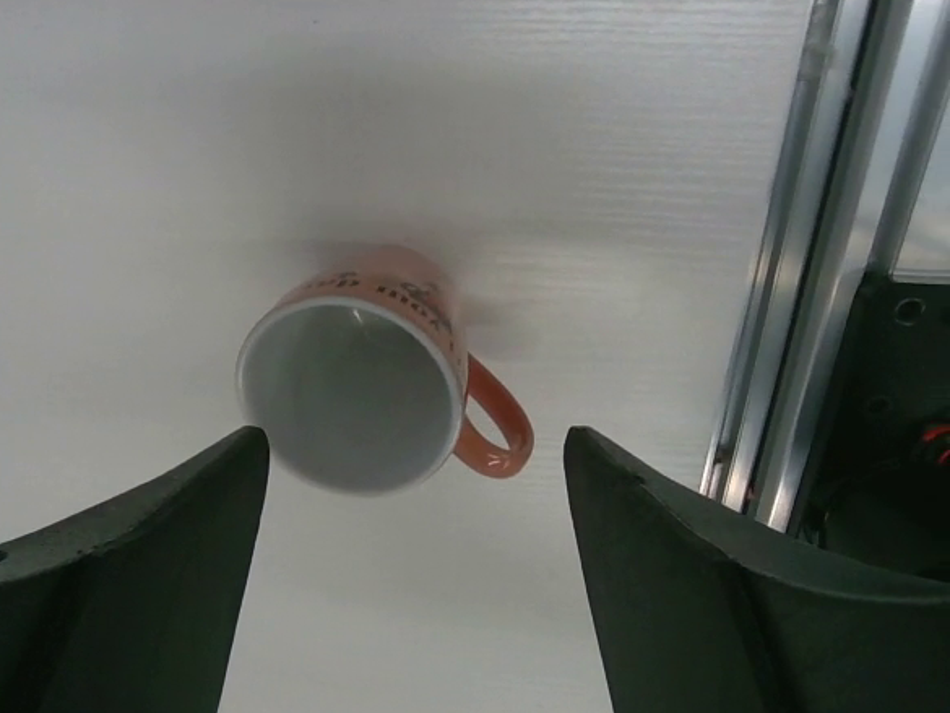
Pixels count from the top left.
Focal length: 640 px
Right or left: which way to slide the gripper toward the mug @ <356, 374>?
left
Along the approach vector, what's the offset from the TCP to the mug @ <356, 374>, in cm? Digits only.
7
